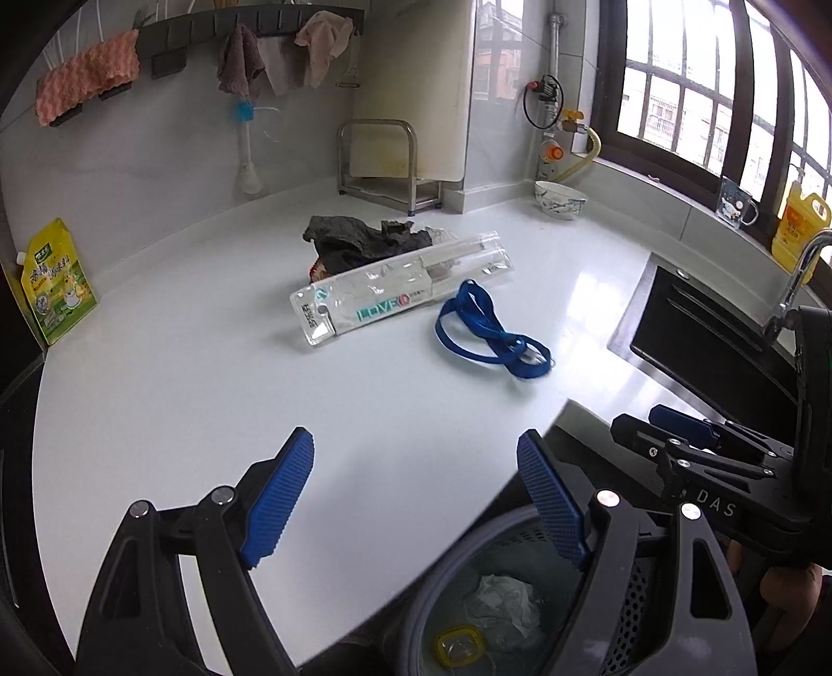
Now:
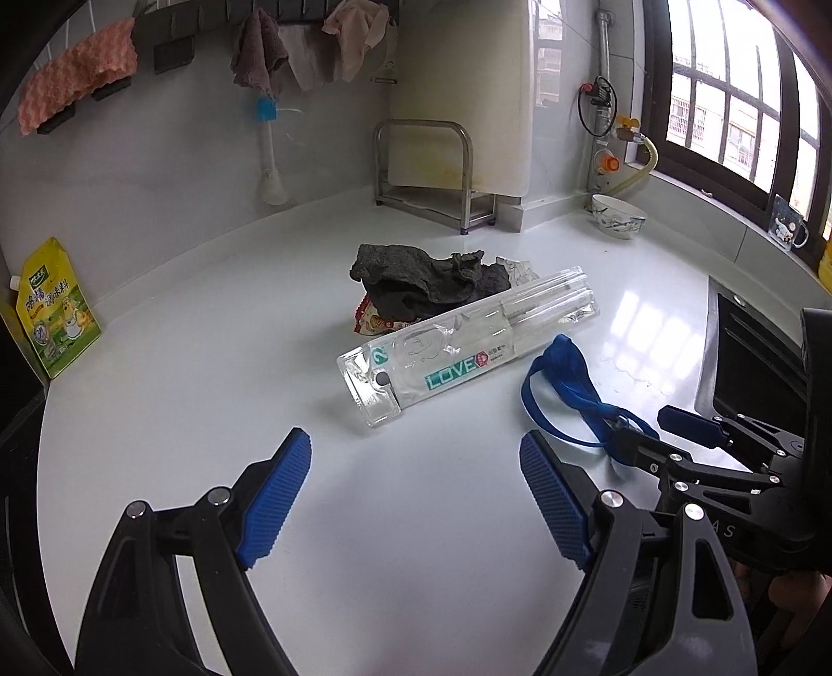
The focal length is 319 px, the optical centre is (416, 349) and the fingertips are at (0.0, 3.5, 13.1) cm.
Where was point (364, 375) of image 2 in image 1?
[309, 307]
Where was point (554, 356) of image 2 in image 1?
[461, 296]
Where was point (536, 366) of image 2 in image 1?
[451, 306]
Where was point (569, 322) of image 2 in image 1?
[483, 274]
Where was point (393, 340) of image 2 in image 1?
[332, 282]
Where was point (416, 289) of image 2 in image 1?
[352, 247]
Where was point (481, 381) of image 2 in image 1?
[402, 316]
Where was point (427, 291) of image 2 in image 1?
[360, 248]
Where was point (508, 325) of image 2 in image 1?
[426, 274]
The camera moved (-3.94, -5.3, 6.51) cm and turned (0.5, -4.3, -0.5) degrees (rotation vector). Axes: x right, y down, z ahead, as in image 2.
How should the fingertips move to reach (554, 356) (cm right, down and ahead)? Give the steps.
Same point in image 1: (461, 296)
Lens distortion: too large to triangulate
Depth ≈ 22.4 cm
Right of the camera ≈ 10.3 cm
Down from the camera ≈ 0.6 cm
Offset = (right, down, depth) - fingertips = (10.3, 0.6, 22.4) - (0.0, 3.5, 13.1) = (10.3, -2.9, 9.3) cm
Would closing now pinch that exact spot? no
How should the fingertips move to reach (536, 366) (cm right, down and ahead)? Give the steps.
Same point in image 1: (451, 306)
Lens distortion: too large to triangulate
Depth ≈ 24.3 cm
Right of the camera ≈ 9.7 cm
Down from the camera ≈ 1.4 cm
Offset = (right, down, depth) - fingertips = (9.7, 1.4, 24.3) - (0.0, 3.5, 13.1) = (9.7, -2.1, 11.2) cm
Would closing now pinch that exact spot? no
